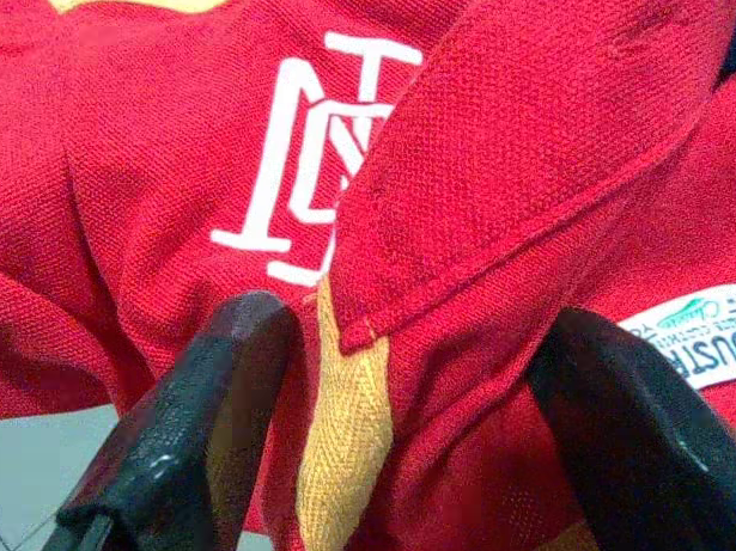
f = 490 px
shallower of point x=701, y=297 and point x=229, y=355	point x=229, y=355
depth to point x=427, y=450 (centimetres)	8.5
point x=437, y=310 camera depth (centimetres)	7.4
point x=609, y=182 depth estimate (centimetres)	7.3
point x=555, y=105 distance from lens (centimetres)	7.1
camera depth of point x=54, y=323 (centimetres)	11.9
